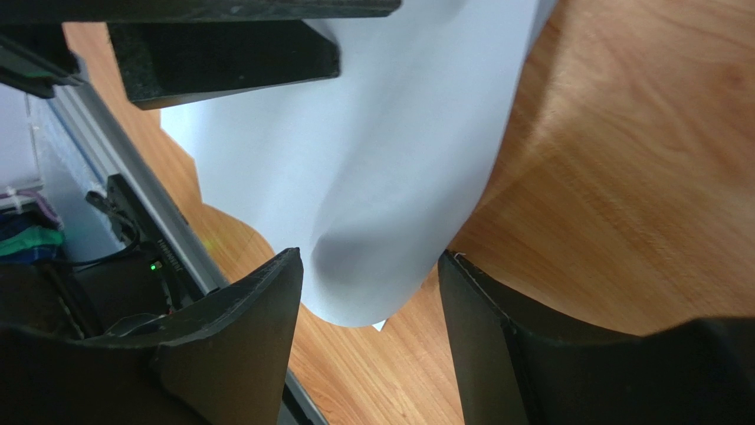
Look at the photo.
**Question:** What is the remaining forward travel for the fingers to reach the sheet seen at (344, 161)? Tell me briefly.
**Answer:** Around 4.0 cm to go.

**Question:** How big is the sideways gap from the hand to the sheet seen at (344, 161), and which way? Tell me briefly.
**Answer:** About 1.2 cm to the left, I think.

